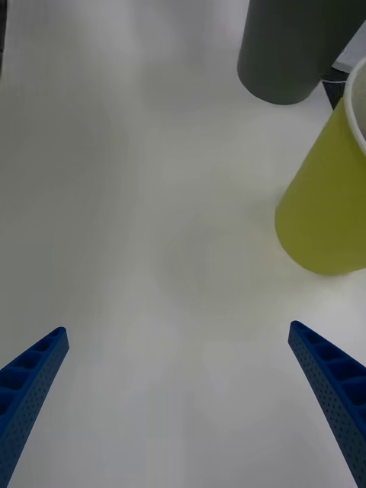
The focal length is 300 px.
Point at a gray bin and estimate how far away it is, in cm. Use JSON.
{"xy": [293, 50], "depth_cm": 45.7}
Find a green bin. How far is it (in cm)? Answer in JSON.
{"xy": [325, 207], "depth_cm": 33.1}
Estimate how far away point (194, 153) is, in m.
0.501
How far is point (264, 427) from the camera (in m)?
0.365
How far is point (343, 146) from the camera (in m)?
0.273
